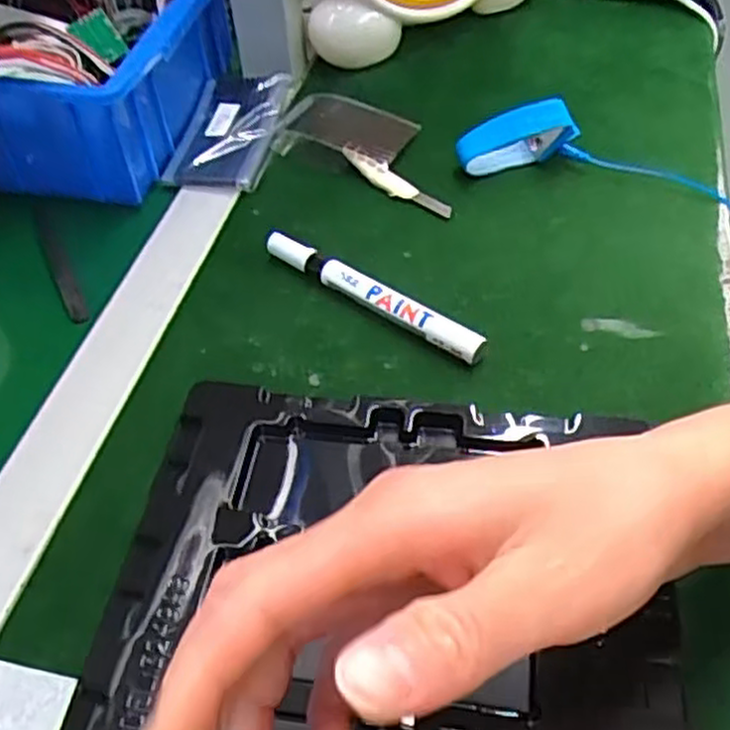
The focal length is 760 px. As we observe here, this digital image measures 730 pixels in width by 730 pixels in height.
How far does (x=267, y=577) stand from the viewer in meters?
0.183

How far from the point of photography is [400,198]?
18.63 inches

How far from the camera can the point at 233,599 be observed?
181 millimetres

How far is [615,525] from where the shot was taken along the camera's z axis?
18.4 cm

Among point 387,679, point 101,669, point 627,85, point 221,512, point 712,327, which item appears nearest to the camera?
point 387,679

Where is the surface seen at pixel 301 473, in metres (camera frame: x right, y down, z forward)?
(-0.029, 0.050, 0.348)

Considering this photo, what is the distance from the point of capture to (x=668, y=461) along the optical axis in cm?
20.6

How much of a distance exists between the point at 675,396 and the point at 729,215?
0.495 feet

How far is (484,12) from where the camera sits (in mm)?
616

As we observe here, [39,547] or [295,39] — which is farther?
[295,39]

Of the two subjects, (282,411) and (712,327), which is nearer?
(282,411)

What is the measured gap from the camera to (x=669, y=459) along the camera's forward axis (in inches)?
8.15

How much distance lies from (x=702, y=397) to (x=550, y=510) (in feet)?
0.726

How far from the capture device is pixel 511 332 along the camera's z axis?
1.315 feet

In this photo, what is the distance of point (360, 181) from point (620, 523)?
1.127 ft

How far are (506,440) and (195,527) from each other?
0.141 m

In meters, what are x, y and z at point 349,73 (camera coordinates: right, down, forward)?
(-0.011, -0.217, 0.566)

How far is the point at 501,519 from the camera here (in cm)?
18.4

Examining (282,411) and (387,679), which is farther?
(282,411)

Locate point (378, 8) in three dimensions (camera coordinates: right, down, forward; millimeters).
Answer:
(10, -254, 542)

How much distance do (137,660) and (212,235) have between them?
25.9 centimetres

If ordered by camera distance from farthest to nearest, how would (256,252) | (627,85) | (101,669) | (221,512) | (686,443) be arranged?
(627,85)
(256,252)
(221,512)
(101,669)
(686,443)

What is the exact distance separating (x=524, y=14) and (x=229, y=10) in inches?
9.47
